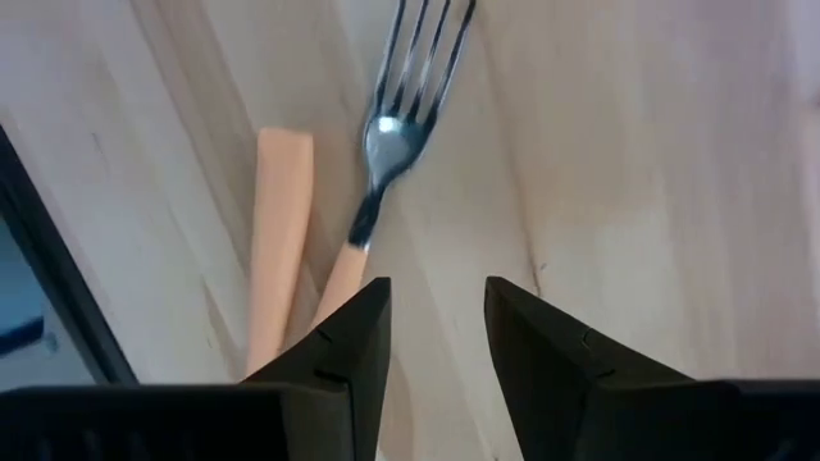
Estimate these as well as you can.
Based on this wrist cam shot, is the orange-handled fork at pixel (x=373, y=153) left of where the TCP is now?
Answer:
yes
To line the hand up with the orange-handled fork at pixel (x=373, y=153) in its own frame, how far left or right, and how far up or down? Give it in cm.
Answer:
left 2.3cm; up 2.9cm
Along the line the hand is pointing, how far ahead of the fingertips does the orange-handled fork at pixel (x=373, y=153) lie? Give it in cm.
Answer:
about 5.2cm
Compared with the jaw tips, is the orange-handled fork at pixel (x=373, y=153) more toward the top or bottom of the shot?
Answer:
top
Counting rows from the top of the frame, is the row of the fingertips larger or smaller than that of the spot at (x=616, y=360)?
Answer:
smaller
